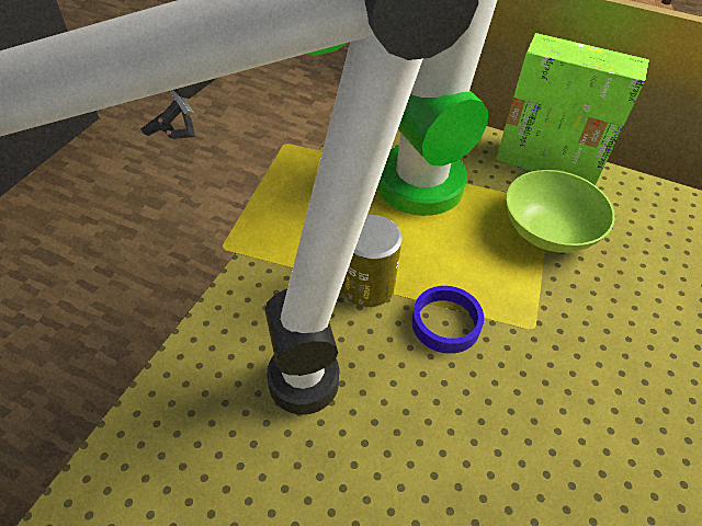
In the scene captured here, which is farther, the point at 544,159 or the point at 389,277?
the point at 544,159

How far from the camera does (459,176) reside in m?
0.913

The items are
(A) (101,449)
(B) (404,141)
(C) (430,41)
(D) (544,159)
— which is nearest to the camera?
(C) (430,41)

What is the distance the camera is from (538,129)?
0.919 m

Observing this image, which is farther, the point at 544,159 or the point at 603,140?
the point at 544,159

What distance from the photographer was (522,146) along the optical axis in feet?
3.123

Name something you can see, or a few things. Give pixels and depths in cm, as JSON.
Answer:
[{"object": "bowl", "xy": [558, 210], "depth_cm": 91.2}, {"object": "box", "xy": [569, 106], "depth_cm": 87.1}, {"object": "can", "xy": [374, 263], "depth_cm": 71.5}]

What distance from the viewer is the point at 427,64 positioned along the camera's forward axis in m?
0.752

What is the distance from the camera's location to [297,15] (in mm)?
344

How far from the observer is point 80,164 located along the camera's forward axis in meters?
2.015

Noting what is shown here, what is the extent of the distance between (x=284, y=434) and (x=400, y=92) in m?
0.434

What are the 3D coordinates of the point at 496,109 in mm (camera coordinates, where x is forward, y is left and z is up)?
(1230, -306, 325)

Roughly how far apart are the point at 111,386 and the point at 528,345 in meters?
1.131

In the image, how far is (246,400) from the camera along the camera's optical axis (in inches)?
27.50

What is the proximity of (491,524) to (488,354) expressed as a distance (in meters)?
0.209

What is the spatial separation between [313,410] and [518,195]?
0.464 metres

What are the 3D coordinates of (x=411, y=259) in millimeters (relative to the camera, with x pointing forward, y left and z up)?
(848, -88, 6)

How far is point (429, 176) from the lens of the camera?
879 millimetres
